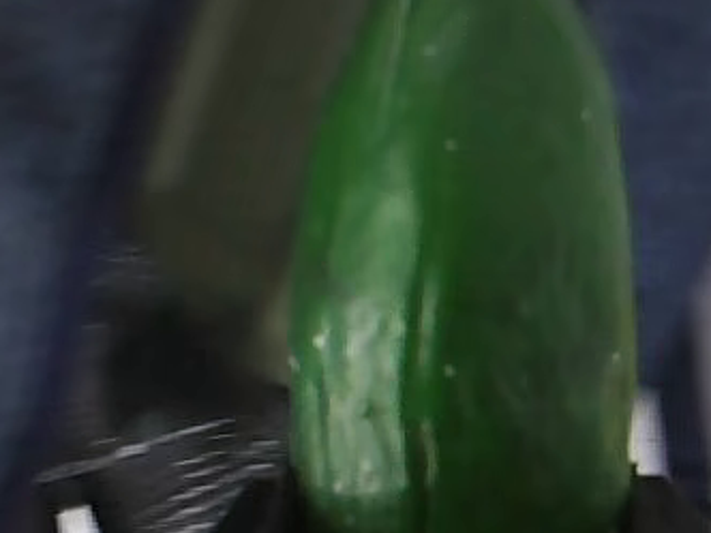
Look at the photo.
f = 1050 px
Judging by eye, the spot at (474,140) is 0.093m from the camera.
Judging by eye, the spot at (568,463) is 0.094m from the camera.
Along the camera's viewing axis, the spot at (532,127) is 0.095m out.
The spot at (440,369) sits 0.091m from the camera.
The spot at (446,375) appears at a camera distance of 0.091m.
